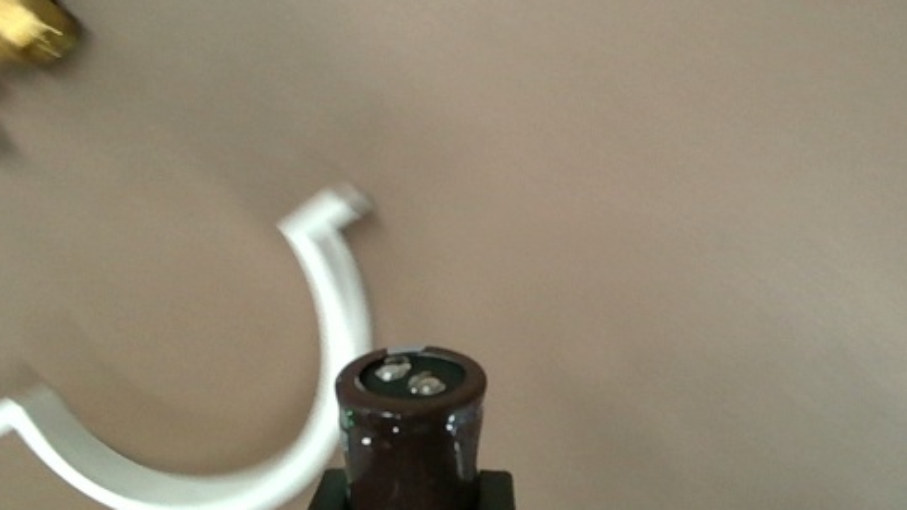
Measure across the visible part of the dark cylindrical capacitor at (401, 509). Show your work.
Real span ≈ 2.5 cm
Endpoints: (351, 509), (477, 509)
Span in the image = 477 - 351 = 126 px
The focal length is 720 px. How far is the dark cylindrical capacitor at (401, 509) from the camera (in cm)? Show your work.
Distance = focal length × real span / span in the image = 720 × 2.5 / 126 = 14.3 cm
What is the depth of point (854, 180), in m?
0.254
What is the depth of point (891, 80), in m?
0.245
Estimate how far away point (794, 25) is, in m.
0.246
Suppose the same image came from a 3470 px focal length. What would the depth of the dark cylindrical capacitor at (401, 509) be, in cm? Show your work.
Distance = focal length × real span / span in the image = 3470 × 2.5 / 126 = 68.8 cm
